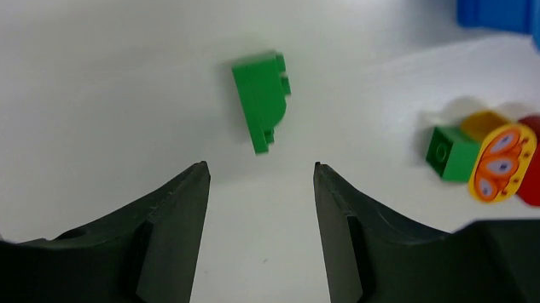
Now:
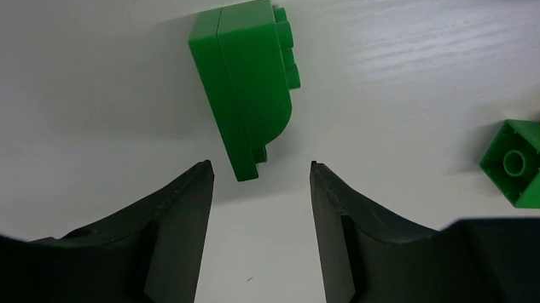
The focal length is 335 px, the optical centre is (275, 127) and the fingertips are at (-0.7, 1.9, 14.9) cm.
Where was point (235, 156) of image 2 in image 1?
[255, 135]
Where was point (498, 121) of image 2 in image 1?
[430, 126]
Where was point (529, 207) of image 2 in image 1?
[451, 180]
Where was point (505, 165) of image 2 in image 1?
[437, 155]
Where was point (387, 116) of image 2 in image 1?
[353, 119]
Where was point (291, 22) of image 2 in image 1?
[287, 61]
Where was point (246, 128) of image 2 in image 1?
[260, 116]
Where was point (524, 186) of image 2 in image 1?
[446, 166]
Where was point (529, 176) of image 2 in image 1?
[448, 159]
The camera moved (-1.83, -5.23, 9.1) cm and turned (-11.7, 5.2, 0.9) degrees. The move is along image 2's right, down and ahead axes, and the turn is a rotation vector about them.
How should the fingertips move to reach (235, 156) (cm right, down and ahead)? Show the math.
Match in image 1: (255, 135)
Lens distortion: small
Corrected for the turn = (255, 135) rotated by (11.7, -5.2, -0.9) degrees = (223, 66)
Parallax in y = 66 − 156 = -90 px
Pixels from centre = 66 − 127 = -61 px
Depth = (focal length × move down − pixels from centre × move ahead) / parallax = (335 × (-5.23) − (-61) × 9.1) / (-90) = (-1752.05 − (-555.1)) / (-90) = -1196.95 / (-90) = 13.3 cm
Right of the camera = (x − centre x) × depth / focal length = (235 − 275) × 13.3 / 335 = -1.6 cm
Down from the camera = (y − centre y) × depth / focal length = (156 − 127) × 13.3 / 335 = 1.2 cm
Offset = (right, down, depth) − fingertips = (-1.6, 1.2, 13.3) − (-0.7, 1.9, 14.9) = (-0.9, -0.7, -1.6) cm
If I closed now, would that point be between the fingertips? maybe
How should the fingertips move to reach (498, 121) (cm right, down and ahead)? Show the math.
Match in image 1: (430, 126)
Lens distortion: small
Corrected for the turn = (430, 126) rotated by (11.7, -5.2, -0.9) degrees = (397, 56)
Parallax in x = 397 − 498 = -101 px
Pixels from centre = 397 − 275 = 122 px
Depth = (focal length × move right − pixels from centre × move ahead) / parallax = (335 × (-1.83) − 122 × 9.1) / (-101) = (-613.05 − 1110.2) / (-101) = -1723.25 / (-101) = 17.1 cm
Right of the camera ≈ 11.6 cm
Down from the camera ≈ -0.3 cm
Offset = (right, down, depth) − fingertips = (11.6, -0.3, 17.1) − (-0.7, 1.9, 14.9) = (12.3, -2.2, 2.2) cm
If I closed now, would that point be between the fingertips? no
